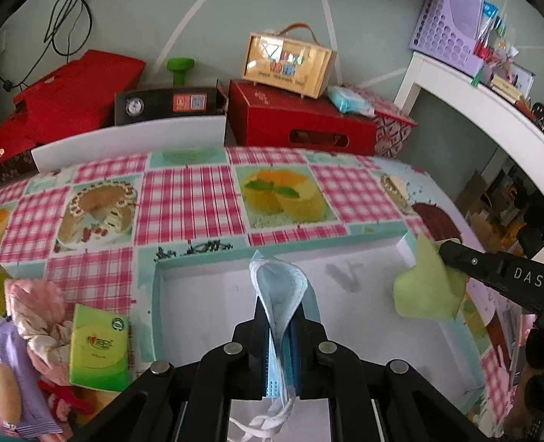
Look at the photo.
> Does the point at [125, 310] appear closer to the camera than the point at [290, 194] in this picture? True or false?
True
> How far is the point at [397, 235] from me, looking through this camera?
10.3 in
> If I'm looking through this camera, how far away is the point at [137, 237]?
8.4 in
> Report the depth value at the point at [281, 118].
16.7 in
> Let me know the depth of the point at [217, 46].
18.8 in
> I need to know if the point at [114, 307] is closer than 12 in to the camera. True or false?
True
> The point at [281, 118] from the point at [397, 235], distance?
11.9 in
